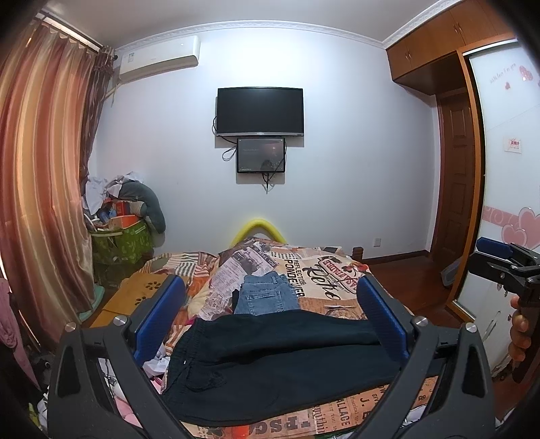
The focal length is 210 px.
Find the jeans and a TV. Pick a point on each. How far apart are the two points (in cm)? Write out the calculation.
Jeans: at (269, 293), depth ≈ 69.8 cm
TV: at (246, 110), depth ≈ 152.6 cm
Gap across the image ≈ 116.2 cm
Depth gap = 152.6 - 69.8 = 82.8 cm
Total distance = sqrt(gap across the image^2 + depth gap^2) = sqrt(116.2^2 + 82.8^2) = 142.7 cm
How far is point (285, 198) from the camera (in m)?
1.807
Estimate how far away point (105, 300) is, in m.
1.233
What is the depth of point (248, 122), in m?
1.551
